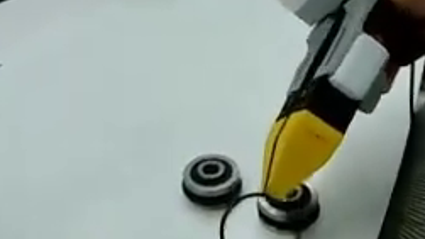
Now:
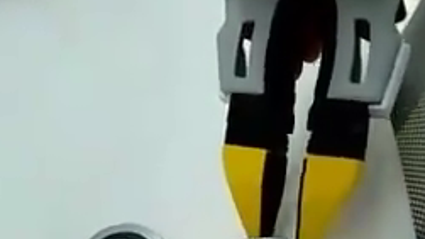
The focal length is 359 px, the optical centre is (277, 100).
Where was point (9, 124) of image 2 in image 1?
[147, 87]
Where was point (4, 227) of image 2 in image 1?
[136, 147]
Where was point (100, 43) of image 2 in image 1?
[223, 45]
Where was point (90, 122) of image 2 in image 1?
[208, 98]
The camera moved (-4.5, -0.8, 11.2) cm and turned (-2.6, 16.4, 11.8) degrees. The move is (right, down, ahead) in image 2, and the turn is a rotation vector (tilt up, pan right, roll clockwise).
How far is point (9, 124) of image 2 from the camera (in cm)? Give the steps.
In image 1: (147, 87)
Lens distortion: too large to triangulate
Estimated depth ≈ 22.4 cm
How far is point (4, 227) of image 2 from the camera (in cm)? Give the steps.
In image 1: (136, 147)
Lens distortion: too large to triangulate
Estimated depth ≈ 14.7 cm
